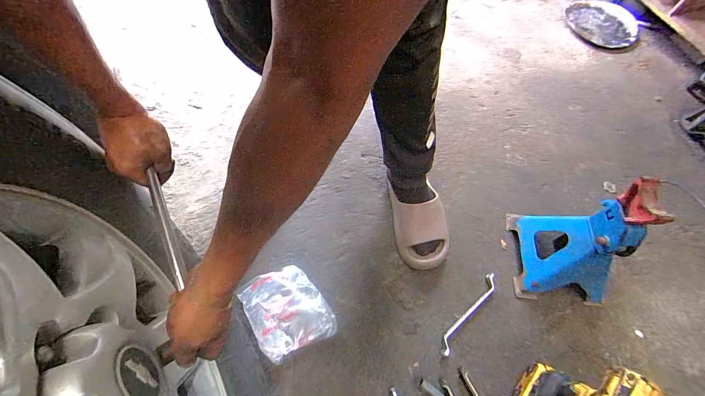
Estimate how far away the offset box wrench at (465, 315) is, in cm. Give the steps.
Opposite edges: (494, 276), (439, 354)
Physical size parallel to the image plane ~ 20.4 cm
Apparent size = sqrt((494 - 439)**2 + (354 - 276)**2) = 95 px
Focal length ~ 300 px
Distance from the camera = focal length * physical size / apparent size = 300 * 20.4 / 95 = 64.4 cm
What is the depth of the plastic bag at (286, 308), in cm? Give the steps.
Opposite edges: (269, 272), (306, 346)
Physical size parallel to the image plane ~ 17.7 cm
Apparent size = sqrt((306 - 269)**2 + (346 - 272)**2) = 83 px
Distance from the camera = focal length * physical size / apparent size = 300 * 17.7 / 83 = 64.0 cm
